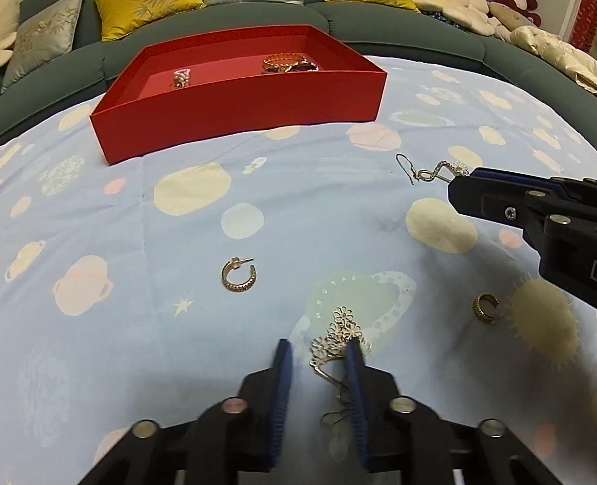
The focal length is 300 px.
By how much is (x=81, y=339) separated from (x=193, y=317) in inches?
2.63

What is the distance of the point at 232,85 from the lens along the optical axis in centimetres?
19.4

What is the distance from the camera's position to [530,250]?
16.4 cm

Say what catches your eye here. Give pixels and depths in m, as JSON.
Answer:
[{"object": "flower earring", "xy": [340, 333], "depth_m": 0.128}]

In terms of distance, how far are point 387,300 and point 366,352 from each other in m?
0.029

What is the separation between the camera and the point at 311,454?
95 mm

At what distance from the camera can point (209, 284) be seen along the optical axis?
0.143 metres

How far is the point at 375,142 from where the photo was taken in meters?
0.227

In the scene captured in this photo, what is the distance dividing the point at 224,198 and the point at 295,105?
10.1 cm

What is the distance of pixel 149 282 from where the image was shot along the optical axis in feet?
0.469

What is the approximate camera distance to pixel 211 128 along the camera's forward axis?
0.721 feet

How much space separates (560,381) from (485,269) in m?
0.084

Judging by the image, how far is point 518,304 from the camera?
137mm

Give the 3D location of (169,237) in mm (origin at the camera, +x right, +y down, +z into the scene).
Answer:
(-74, -4, 162)

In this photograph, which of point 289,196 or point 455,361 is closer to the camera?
point 455,361

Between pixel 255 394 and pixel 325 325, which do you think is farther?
pixel 325 325

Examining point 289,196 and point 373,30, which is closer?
point 289,196

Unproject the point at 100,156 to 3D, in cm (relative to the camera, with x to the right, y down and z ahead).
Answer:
(-18.0, -8.3, 22.1)
